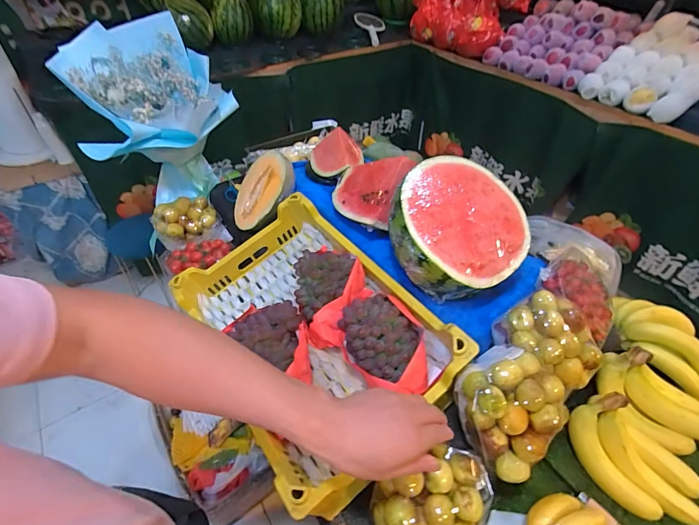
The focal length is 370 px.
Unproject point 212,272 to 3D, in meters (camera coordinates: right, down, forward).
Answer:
(-0.264, 0.019, 0.711)

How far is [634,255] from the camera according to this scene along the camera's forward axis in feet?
5.126

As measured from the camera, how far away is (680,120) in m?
1.307

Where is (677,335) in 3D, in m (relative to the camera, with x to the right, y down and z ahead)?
(0.593, 0.132, 0.666)

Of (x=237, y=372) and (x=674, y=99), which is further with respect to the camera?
(x=674, y=99)

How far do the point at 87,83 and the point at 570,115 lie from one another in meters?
1.705

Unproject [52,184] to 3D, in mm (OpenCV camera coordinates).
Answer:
(-1347, -356, 1671)

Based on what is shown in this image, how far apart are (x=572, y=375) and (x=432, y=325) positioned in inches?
8.60

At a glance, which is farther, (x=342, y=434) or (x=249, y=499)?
(x=249, y=499)

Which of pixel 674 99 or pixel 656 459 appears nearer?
pixel 656 459

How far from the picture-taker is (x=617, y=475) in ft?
1.789

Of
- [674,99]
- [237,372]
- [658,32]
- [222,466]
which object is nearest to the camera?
[237,372]

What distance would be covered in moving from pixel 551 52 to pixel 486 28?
1.015ft

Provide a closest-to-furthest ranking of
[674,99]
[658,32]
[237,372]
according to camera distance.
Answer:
[237,372], [674,99], [658,32]

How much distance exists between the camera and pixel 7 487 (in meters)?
0.242

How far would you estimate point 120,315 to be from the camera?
0.307 m

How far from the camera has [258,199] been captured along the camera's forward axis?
84.6 cm

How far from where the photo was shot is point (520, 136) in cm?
180.7

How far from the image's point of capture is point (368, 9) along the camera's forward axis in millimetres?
2227

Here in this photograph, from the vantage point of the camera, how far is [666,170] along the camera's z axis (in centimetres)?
138.4

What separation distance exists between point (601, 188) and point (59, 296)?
73.87 inches

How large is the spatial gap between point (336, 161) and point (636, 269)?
1471mm

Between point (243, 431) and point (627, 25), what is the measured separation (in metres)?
2.210
